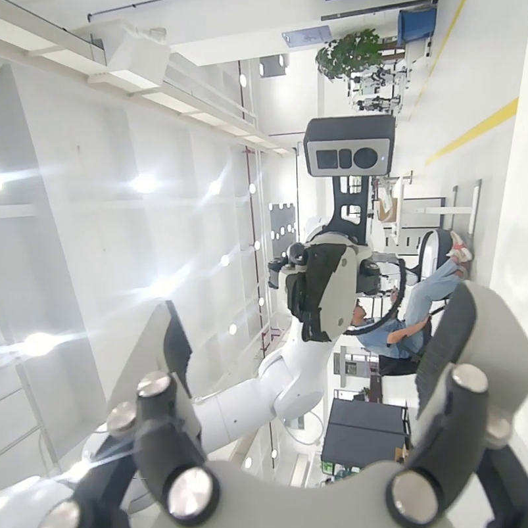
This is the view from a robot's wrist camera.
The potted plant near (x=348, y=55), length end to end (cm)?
106.0 centimetres

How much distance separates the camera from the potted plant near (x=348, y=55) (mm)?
4686 millimetres

